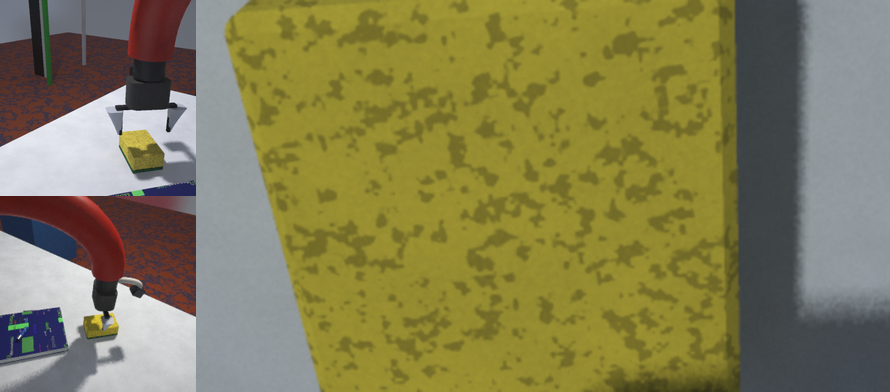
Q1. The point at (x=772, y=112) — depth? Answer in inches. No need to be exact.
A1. Roughly 6 inches

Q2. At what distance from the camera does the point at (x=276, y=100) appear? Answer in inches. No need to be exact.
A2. Roughly 4 inches

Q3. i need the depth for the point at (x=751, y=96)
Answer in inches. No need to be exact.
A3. Roughly 6 inches

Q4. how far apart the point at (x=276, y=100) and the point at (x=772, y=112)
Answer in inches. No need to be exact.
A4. Roughly 3 inches

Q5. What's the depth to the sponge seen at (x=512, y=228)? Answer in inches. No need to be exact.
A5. Roughly 5 inches

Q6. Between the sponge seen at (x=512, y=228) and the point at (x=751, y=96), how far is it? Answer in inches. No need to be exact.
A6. Roughly 2 inches

